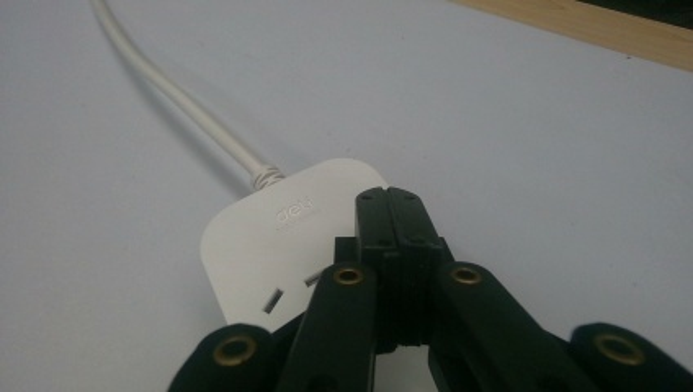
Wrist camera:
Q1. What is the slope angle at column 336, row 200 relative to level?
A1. ~0 degrees.

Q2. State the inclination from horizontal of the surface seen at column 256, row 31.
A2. ~0 degrees.

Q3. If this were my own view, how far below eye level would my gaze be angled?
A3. ~56 degrees.

